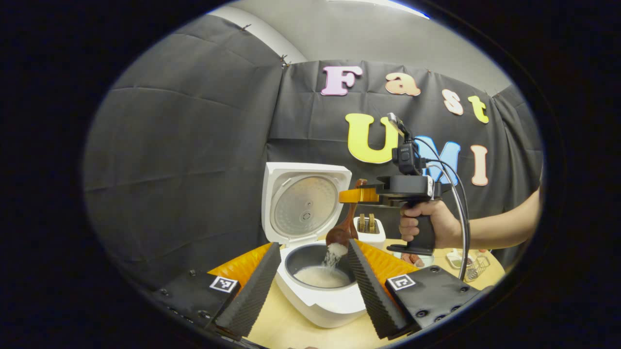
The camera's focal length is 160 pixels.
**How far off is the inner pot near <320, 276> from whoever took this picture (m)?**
It's 0.385 m away.

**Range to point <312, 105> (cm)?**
I'd say 94.4 cm.

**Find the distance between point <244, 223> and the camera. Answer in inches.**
Approximately 33.4 in.

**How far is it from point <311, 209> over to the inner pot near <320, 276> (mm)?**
The distance is about 250 mm.

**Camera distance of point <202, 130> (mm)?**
585 mm from the camera.

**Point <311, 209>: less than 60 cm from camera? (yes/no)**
yes

